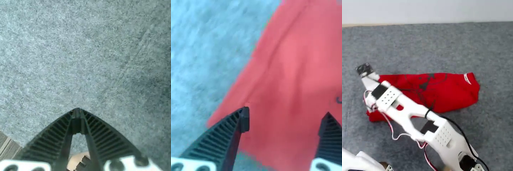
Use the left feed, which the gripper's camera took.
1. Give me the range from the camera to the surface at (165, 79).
21.0 cm.
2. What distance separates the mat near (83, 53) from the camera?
22.3 cm.
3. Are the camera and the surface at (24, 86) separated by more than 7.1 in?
Yes.
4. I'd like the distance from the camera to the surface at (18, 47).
23.6 cm.
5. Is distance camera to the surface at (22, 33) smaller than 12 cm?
No.
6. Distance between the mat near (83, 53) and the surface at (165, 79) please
11.6 cm.
